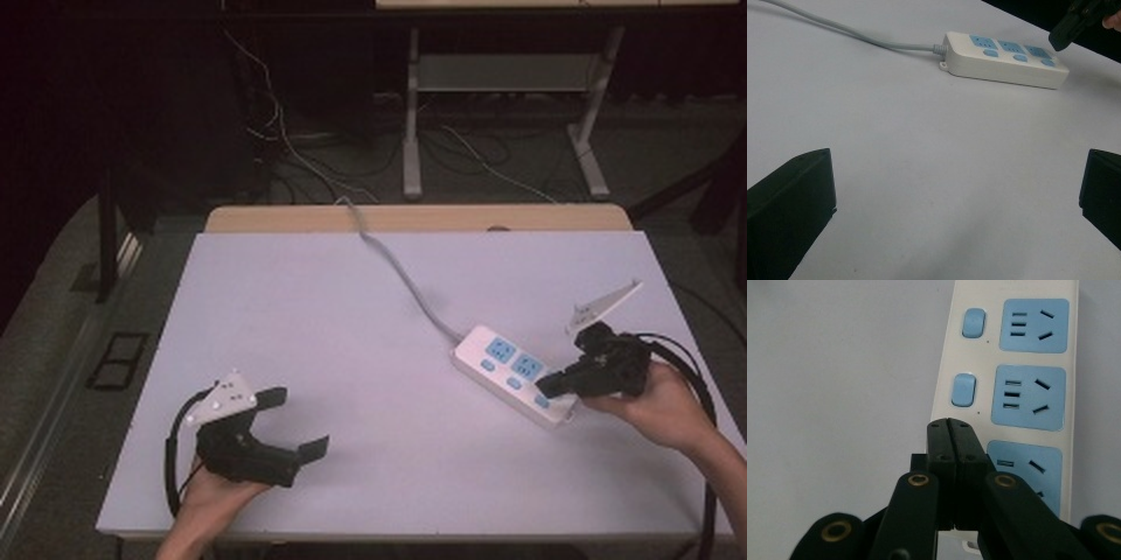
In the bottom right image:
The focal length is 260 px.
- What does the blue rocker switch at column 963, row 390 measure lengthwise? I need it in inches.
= 0.7
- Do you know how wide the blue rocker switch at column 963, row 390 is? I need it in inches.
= 0.4
